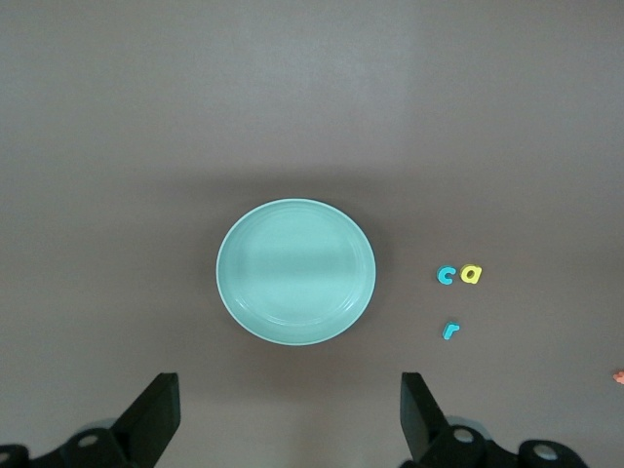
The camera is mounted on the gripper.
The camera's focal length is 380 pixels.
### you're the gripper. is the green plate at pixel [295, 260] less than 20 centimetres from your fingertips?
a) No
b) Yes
a

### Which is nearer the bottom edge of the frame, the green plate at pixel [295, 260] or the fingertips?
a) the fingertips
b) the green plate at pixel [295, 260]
a

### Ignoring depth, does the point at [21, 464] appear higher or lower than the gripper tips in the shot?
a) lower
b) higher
a

